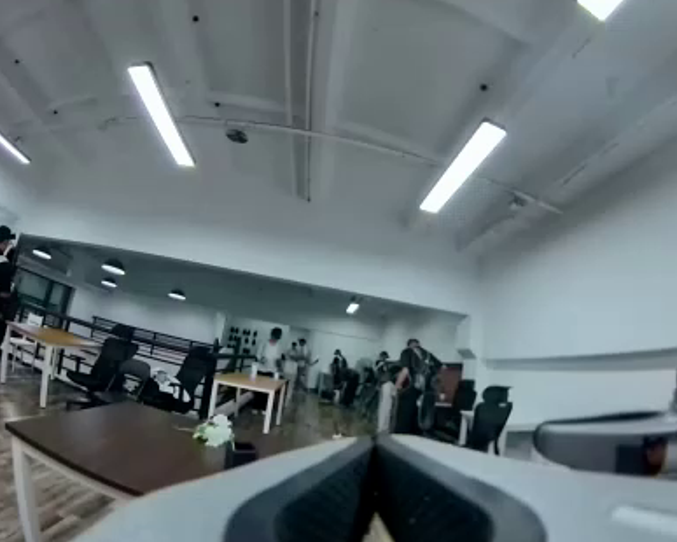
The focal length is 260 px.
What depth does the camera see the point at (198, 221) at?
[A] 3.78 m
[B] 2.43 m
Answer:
[A]
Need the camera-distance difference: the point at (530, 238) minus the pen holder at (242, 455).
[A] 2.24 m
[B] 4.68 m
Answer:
[A]
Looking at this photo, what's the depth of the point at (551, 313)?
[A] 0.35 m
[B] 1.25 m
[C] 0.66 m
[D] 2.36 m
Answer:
[D]
